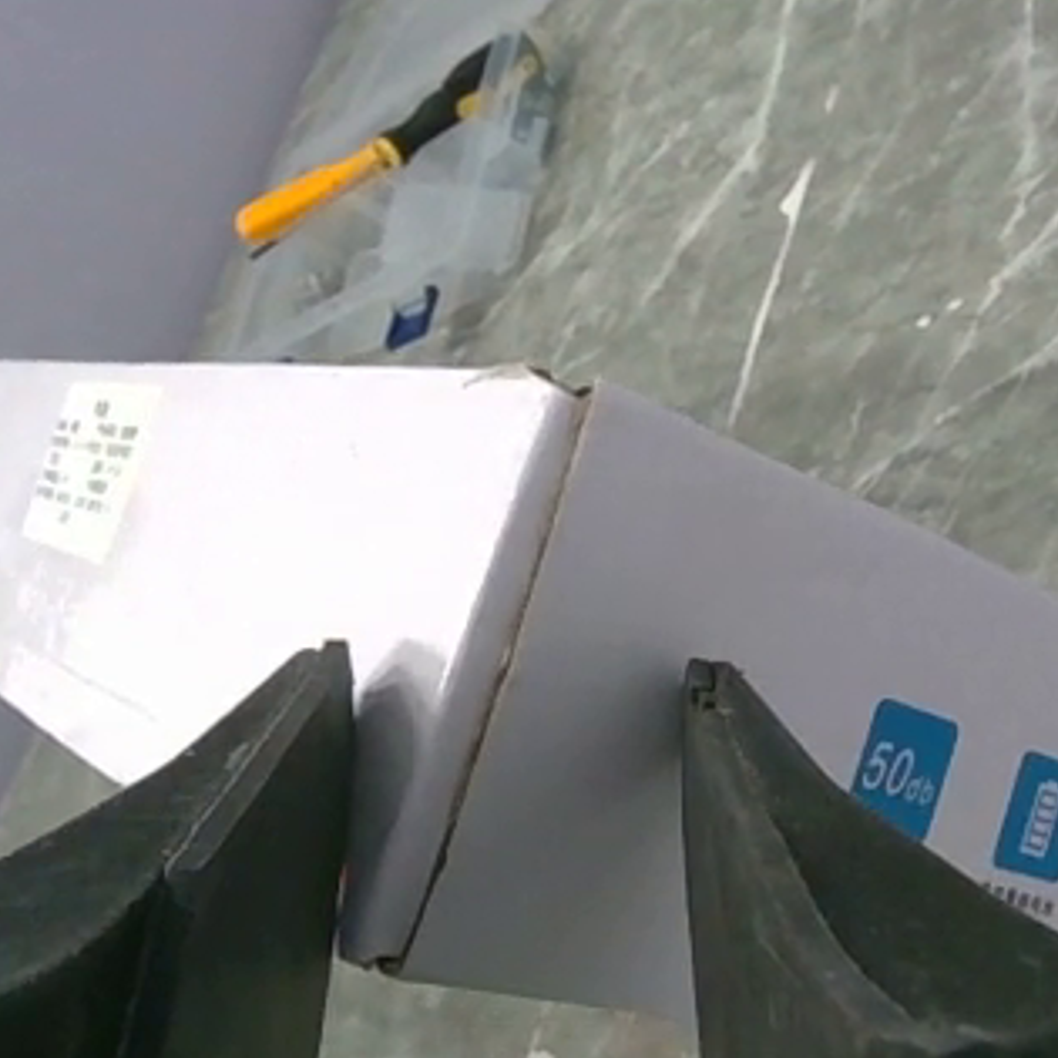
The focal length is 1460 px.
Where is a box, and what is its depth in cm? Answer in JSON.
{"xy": [492, 522], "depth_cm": 13.8}
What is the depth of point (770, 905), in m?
0.084
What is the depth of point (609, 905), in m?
0.145
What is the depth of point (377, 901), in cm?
13.2
